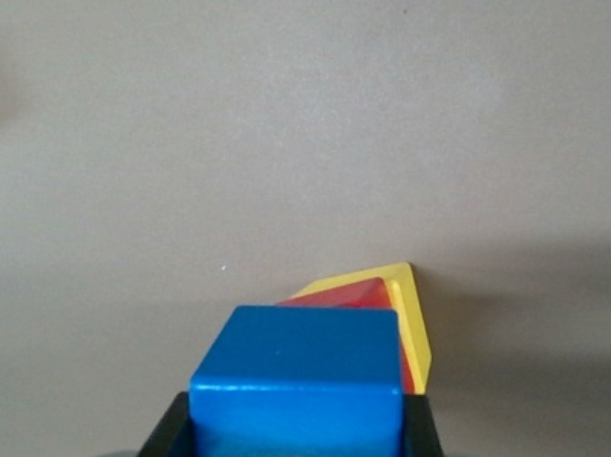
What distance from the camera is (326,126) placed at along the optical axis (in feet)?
0.933

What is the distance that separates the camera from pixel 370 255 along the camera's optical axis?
0.934 ft

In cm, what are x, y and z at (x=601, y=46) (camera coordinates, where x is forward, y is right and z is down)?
(24.6, 12.9, -8.0)

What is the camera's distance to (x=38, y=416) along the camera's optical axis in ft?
1.146

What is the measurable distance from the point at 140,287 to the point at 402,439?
217 mm

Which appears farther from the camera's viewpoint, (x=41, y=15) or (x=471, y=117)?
(x=41, y=15)

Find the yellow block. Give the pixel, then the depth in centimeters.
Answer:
(412, 312), 25.7 centimeters

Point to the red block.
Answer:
(345, 292)

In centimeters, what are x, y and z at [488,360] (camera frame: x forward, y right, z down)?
(27.4, 8.7, 6.2)

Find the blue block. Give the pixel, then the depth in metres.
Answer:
(297,433), 0.141 metres

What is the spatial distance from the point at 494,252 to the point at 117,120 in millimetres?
204

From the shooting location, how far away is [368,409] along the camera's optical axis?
0.452 feet

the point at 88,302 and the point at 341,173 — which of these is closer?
the point at 341,173

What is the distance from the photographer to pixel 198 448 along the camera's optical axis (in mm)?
143

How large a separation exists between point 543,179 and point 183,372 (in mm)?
208

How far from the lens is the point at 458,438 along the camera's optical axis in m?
0.282

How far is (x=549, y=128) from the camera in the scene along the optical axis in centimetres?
25.6

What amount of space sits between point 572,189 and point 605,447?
12.0cm

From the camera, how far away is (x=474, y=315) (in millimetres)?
274

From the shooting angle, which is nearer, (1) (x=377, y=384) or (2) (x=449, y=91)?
(1) (x=377, y=384)
